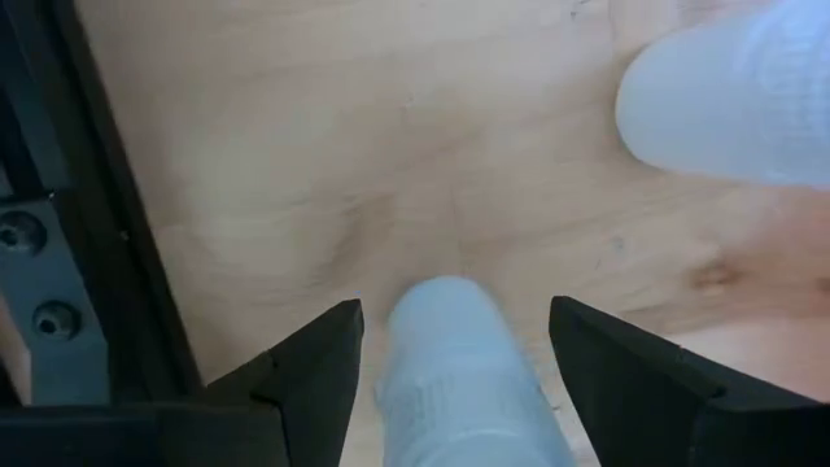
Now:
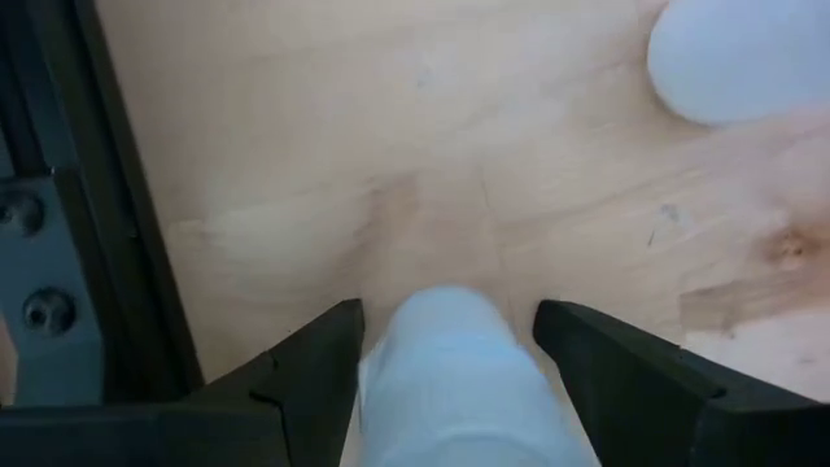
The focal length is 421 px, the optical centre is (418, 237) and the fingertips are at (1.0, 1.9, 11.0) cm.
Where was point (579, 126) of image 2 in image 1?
[546, 160]
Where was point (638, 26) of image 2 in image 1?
[612, 70]
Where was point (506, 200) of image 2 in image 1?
[474, 223]
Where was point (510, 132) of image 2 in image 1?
[483, 162]
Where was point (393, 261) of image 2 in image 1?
[369, 271]
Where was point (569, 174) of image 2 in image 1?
[533, 203]
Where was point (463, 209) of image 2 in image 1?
[435, 228]
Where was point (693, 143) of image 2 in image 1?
[646, 183]
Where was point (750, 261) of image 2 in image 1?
[680, 286]
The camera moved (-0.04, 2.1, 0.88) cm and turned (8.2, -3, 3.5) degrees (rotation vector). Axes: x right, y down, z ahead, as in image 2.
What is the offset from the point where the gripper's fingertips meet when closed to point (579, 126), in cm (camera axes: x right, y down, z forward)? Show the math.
Same point in image 1: (546, 160)
Lens distortion: small
With the camera's turn undone = (546, 160) rotated by (-8.2, 3, -3.5) degrees = (565, 212)
Disparity in y = 212 − 126 = 86 px
Pixels from centre = 212 − 237 = -25 px
Depth = (focal length × move down − pixels from centre × move ahead) ÷ disparity = (421 × 2.1 − (-25) × 0.88) ÷ 86 = (884.1 − (-22)) ÷ 86 = 906.1 ÷ 86 = 10.5 cm
Right of the camera = (x − centre x) × depth ÷ focal length = (579 − 418) × 10.5 ÷ 421 = 4.0 cm
Down from the camera = (y − centre y) × depth ÷ focal length = (126 − 237) × 10.5 ÷ 421 = -2.8 cm
Offset = (right, down, depth) − fingertips = (4.0, -2.8, 10.5) − (1.0, 1.9, 11.0) = (3.0, -4.7, -0.5) cm
If I closed now, would that point be between the fingertips? no
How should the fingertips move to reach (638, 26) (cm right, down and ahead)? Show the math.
Same point in image 1: (612, 70)
Lens distortion: small
With the camera's turn undone = (612, 70) rotated by (-8.2, 3, -3.5) degrees = (621, 122)
Disparity in y = 122 − 26 = 96 px
Pixels from centre = 122 − 237 = -115 px
Depth = (focal length × move down − pixels from centre × move ahead) ÷ disparity = (421 × 2.1 − (-115) × 0.88) ÷ 96 = (884.1 − (-101.2)) ÷ 96 = 985.3 ÷ 96 = 10.3 cm
Right of the camera = (x − centre x) × depth ÷ focal length = (638 − 418) × 10.3 ÷ 421 = 5.4 cm
Down from the camera = (y − centre y) × depth ÷ focal length = (26 − 237) × 10.3 ÷ 421 = -5.2 cm
Offset = (right, down, depth) − fingertips = (5.4, -5.2, 10.3) − (1.0, 1.9, 11.0) = (4.4, -7.1, -0.7) cm
If I closed now, would that point be between the fingertips? no
